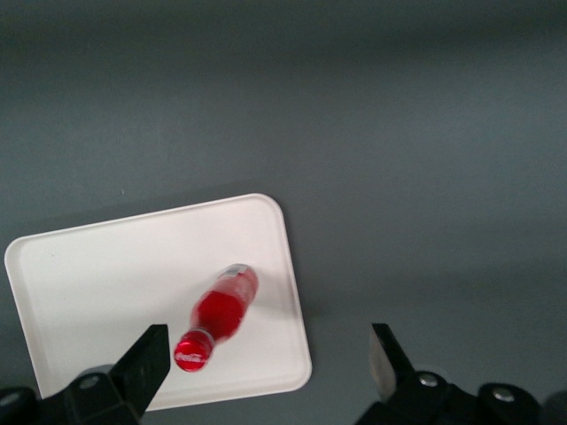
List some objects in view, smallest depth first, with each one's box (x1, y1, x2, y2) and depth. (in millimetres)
- red plastic bottle: [174, 264, 259, 372], 300 mm
- white tray: [4, 194, 311, 410], 444 mm

